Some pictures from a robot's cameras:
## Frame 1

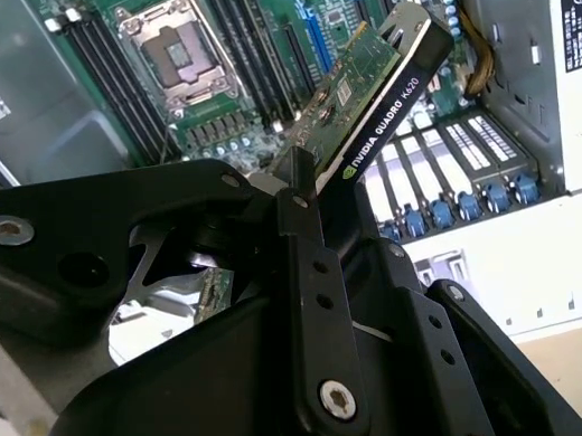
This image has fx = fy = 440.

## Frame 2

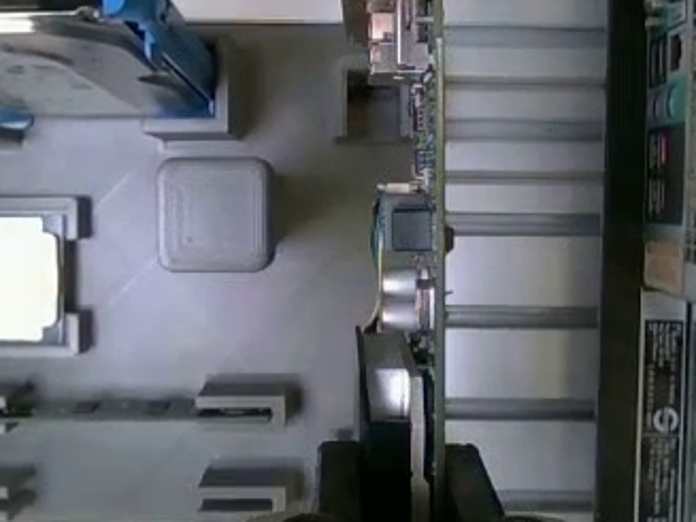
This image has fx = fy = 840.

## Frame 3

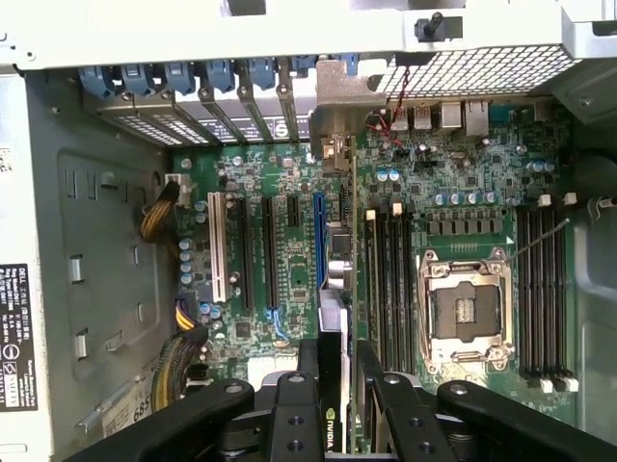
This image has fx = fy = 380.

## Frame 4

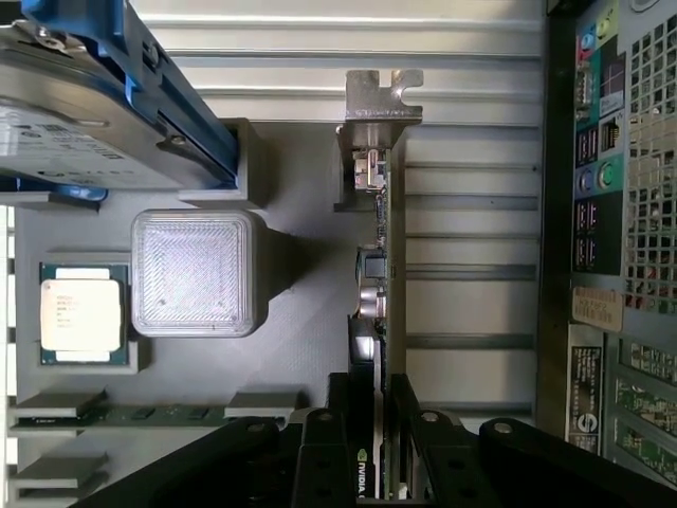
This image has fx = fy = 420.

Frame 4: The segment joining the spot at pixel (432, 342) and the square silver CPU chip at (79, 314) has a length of 18.9 cm.
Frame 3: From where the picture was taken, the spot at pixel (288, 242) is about 30.6 cm away.
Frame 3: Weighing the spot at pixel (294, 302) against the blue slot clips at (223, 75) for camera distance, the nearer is the blue slot clips at (223, 75).
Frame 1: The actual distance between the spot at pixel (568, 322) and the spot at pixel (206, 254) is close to 62.4 cm.
